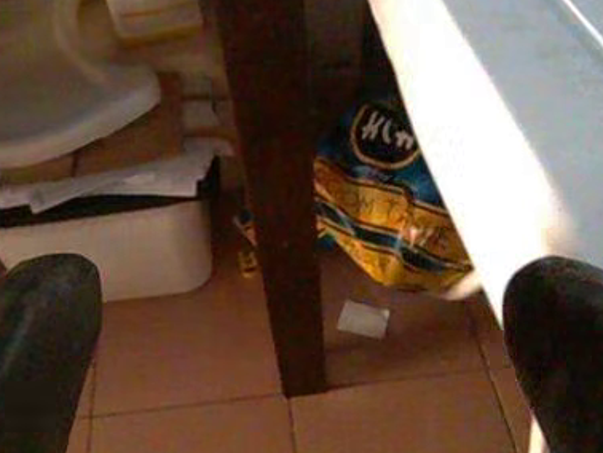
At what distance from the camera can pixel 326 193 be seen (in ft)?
2.922

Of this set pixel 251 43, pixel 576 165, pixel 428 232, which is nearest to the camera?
pixel 576 165

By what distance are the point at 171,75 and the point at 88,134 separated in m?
0.156

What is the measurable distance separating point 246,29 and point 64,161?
548 mm

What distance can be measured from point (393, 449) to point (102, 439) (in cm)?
38.8

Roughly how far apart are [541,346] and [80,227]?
884 millimetres

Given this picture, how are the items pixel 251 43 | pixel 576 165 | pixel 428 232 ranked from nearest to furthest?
pixel 576 165, pixel 251 43, pixel 428 232

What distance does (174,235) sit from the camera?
95.1cm

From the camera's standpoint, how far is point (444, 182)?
18.4 centimetres

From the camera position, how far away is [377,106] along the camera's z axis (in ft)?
3.112

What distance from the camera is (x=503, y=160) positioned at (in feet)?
0.477

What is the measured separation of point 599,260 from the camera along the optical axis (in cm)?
11.5

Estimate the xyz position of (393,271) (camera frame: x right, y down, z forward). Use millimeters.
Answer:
(123, 62, 890)

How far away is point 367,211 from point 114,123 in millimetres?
375

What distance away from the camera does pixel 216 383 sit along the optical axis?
0.912 m

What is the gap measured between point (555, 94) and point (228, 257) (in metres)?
0.940

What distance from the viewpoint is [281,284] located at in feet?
2.275

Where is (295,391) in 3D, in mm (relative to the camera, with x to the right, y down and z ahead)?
(-8, 224, 876)

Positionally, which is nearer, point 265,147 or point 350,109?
point 265,147

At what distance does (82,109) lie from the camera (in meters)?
0.904

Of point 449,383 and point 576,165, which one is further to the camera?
point 449,383

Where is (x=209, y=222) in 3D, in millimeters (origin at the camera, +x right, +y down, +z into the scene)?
(-145, -6, 1023)

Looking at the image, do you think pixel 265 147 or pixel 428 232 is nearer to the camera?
pixel 265 147
